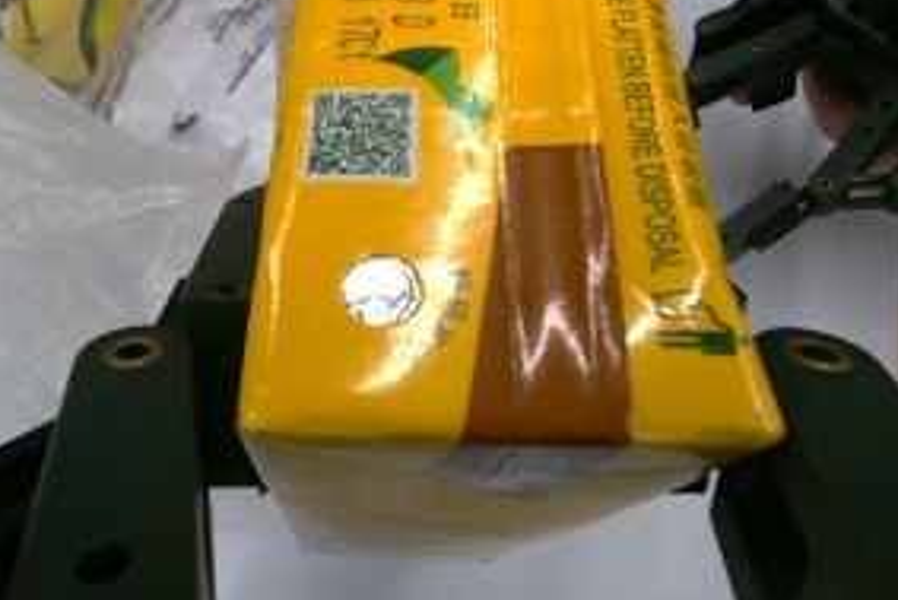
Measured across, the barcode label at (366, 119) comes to 0.5 inches.
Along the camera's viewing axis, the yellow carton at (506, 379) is 2.5 inches out.
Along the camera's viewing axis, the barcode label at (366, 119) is 2.9 inches out.
